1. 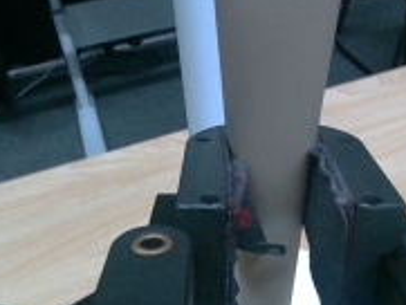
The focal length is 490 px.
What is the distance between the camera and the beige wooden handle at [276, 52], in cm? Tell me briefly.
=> About 8 cm.
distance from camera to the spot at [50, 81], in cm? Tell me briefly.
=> Roughly 206 cm from the viewpoint.
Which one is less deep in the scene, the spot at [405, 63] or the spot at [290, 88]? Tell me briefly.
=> The spot at [290, 88] is nearer the lens.
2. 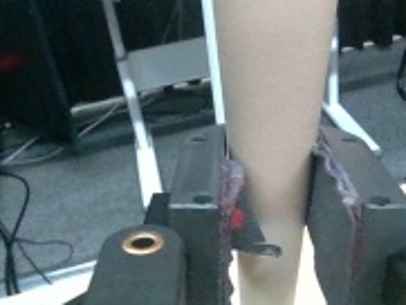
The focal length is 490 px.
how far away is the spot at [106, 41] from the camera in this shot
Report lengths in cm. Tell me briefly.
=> Close to 205 cm.
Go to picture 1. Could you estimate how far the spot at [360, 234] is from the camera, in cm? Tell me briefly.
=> 8 cm, roughly.
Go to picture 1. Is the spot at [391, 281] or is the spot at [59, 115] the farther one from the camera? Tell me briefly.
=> The spot at [59, 115] is the farther one.
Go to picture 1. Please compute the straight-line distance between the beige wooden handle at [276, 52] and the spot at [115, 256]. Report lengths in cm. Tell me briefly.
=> Somewhere around 4 cm.
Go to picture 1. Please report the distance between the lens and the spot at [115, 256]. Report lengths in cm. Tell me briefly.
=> I'd estimate 7 cm.
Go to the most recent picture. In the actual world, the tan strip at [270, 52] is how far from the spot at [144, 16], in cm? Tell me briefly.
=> About 181 cm apart.
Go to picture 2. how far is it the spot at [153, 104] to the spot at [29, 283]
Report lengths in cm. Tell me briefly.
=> Roughly 101 cm in a straight line.
